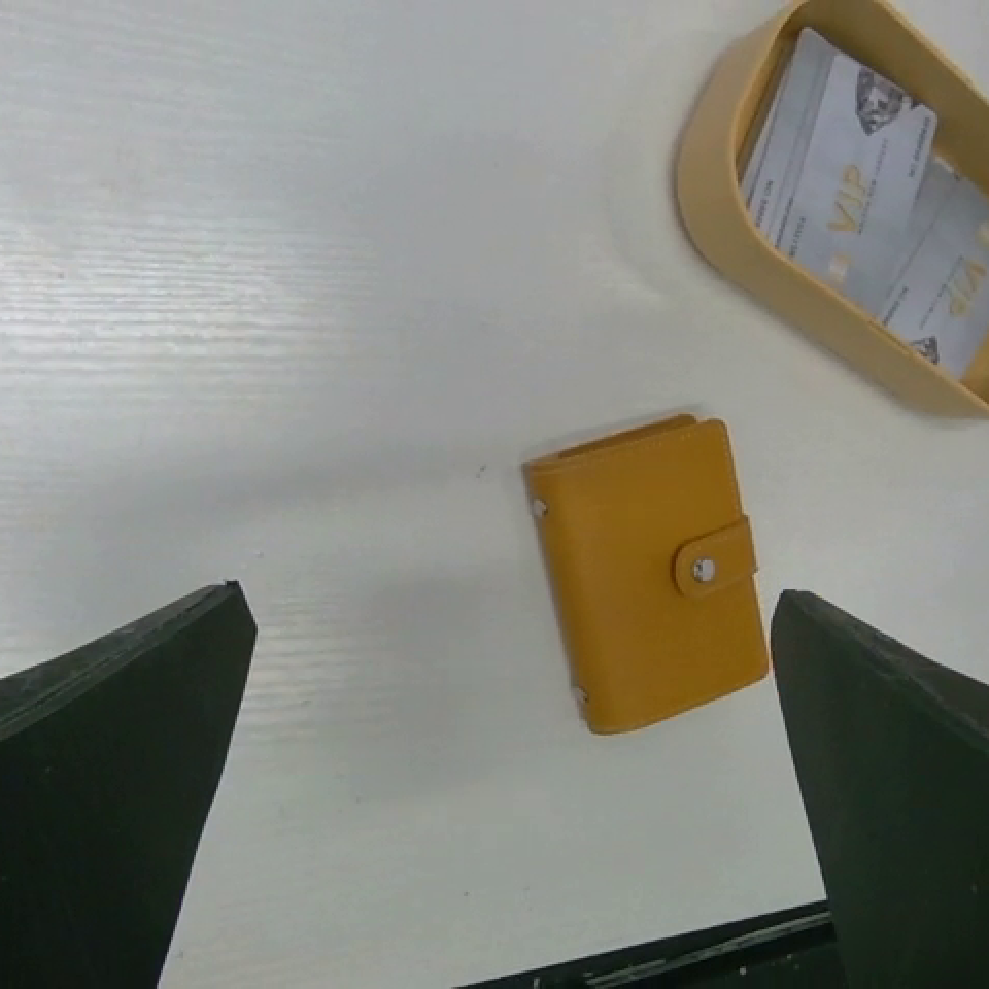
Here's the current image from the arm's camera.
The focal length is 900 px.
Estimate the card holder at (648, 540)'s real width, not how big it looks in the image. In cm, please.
roughly 7.8 centimetres
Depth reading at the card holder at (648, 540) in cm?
roughly 32.2 centimetres
